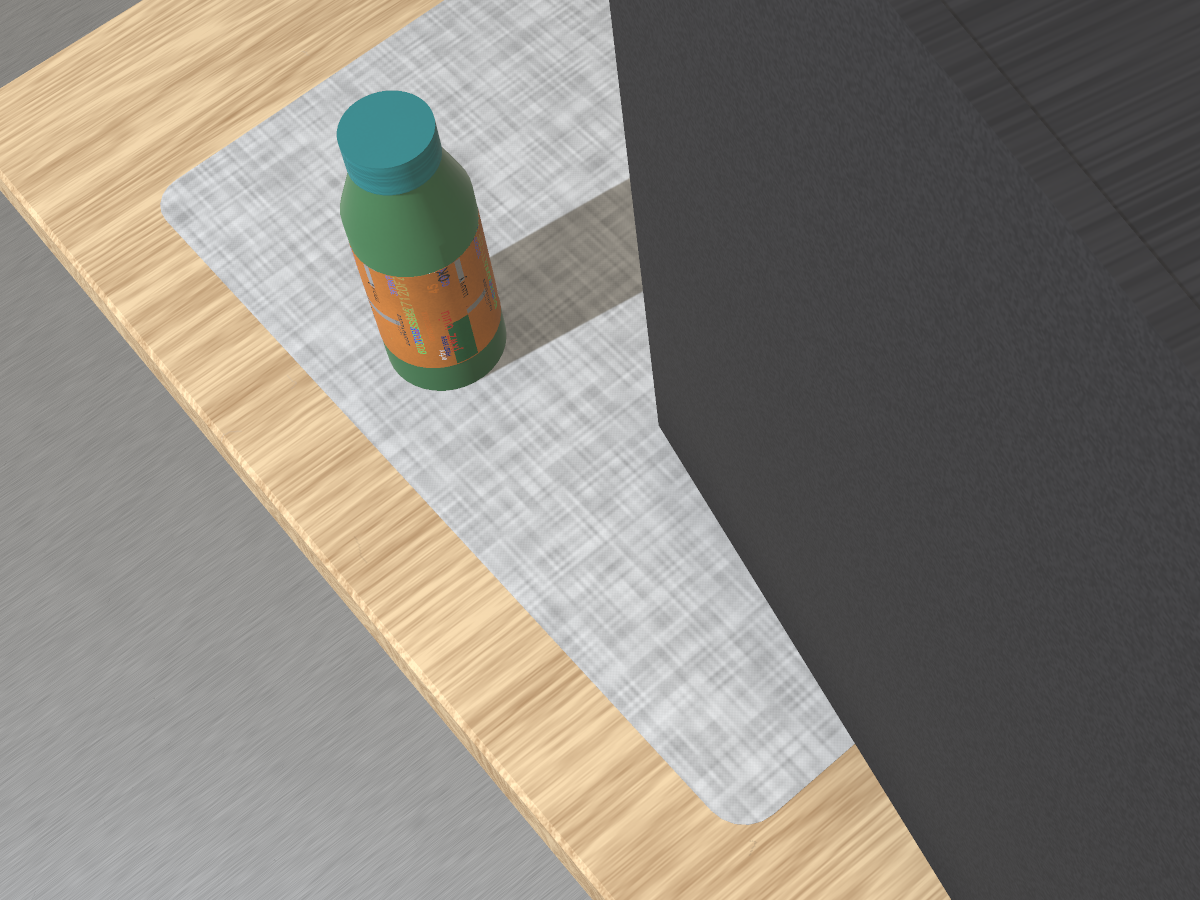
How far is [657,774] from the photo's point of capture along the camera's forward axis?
57.0 cm

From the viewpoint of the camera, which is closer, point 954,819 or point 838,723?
point 954,819

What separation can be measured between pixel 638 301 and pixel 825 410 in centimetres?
22.7

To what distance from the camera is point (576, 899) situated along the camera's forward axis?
148.4 cm

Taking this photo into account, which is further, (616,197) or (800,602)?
(616,197)

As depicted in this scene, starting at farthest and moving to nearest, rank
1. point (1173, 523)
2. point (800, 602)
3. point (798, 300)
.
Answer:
point (800, 602), point (798, 300), point (1173, 523)

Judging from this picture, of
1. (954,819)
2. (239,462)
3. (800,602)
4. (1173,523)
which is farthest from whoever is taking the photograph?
(239,462)

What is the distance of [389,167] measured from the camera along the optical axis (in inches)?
21.62

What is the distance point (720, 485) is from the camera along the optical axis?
1.912ft

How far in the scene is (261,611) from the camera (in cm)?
163.6

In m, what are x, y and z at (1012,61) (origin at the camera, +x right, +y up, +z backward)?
(0.065, 0.062, -0.294)

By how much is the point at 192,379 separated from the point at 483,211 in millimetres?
122

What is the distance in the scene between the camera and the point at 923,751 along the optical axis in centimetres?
49.6

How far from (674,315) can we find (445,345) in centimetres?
11.1

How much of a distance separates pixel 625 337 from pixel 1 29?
1573 mm

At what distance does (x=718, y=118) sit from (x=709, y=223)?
0.160 feet

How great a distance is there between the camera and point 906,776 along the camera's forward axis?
526mm

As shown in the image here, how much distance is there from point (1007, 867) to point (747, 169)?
19.1 cm

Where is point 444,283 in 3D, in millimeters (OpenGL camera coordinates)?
(-50, 53, -594)

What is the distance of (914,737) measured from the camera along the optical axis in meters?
0.50

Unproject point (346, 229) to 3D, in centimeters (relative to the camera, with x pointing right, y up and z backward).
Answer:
(-8.0, 6.9, -58.3)

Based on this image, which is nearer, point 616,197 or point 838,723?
point 838,723

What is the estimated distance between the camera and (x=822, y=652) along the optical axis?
21.83 inches
